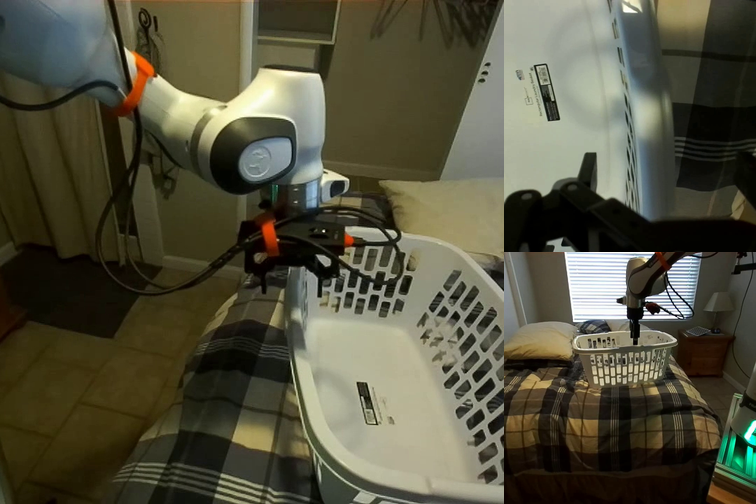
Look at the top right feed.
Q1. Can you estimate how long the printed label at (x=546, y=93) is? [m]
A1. 0.084 m

